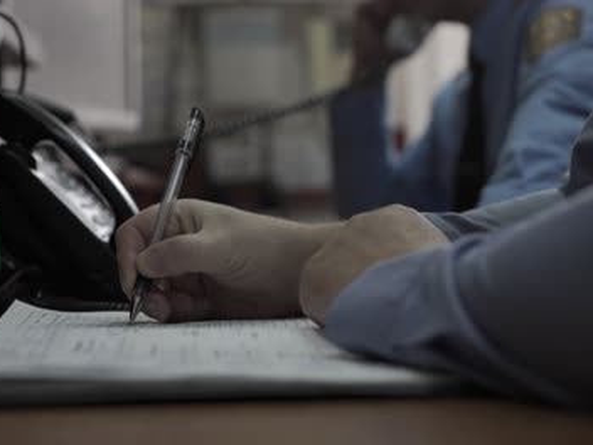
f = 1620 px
Give the depth of the pen at (170, 196) relative to the camera.
approx. 44.0 inches
Please estimate how far the paper form at (155, 353) lies from the point at (197, 376).
approx. 3.3 inches
How far does the black telephone lie from the point of view of this shot?
approx. 46.9 inches
Need the farther of the point at (342, 341) and the point at (145, 233) from the camera.
the point at (145, 233)
